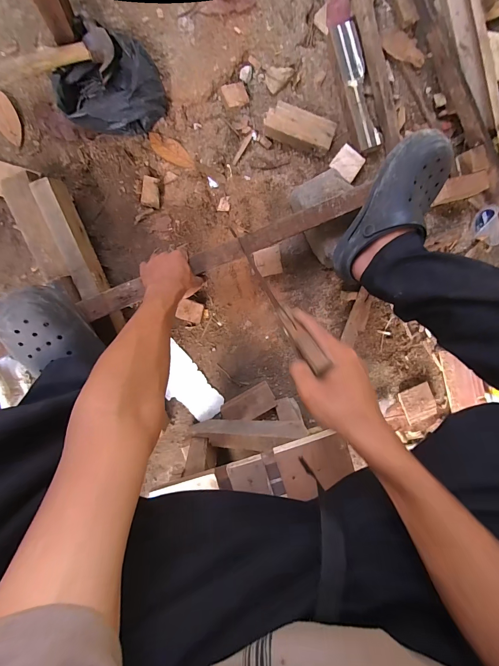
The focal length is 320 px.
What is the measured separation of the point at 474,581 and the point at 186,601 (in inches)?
8.92

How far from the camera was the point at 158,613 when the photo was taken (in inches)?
8.60

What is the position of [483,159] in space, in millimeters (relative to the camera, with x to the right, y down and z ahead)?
(487, -360, 656)

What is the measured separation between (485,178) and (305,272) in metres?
0.42

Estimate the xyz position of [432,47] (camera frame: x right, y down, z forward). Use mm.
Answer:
(379, -592, 655)

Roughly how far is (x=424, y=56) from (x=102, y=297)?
82.9 centimetres

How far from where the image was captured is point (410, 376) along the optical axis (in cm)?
76.2

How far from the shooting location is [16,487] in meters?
0.25

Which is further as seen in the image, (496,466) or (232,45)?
(232,45)

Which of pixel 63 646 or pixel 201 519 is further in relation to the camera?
pixel 201 519

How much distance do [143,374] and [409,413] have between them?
26.76 inches

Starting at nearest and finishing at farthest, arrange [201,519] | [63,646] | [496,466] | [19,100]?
1. [63,646]
2. [201,519]
3. [496,466]
4. [19,100]

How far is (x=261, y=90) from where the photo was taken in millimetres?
673

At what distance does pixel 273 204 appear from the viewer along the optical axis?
2.278 ft

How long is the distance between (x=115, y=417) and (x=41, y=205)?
49.8 cm

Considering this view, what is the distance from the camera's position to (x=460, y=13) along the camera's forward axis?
0.64 meters

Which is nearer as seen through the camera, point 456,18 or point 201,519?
point 201,519

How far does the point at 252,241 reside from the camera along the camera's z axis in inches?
22.28

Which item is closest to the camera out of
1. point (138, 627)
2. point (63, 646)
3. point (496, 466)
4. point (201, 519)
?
point (63, 646)

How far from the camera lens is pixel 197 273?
56.3 cm

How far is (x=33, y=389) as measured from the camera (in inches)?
18.38

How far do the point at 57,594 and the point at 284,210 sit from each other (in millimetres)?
687

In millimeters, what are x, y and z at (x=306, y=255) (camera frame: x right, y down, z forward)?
(126, -172, 701)
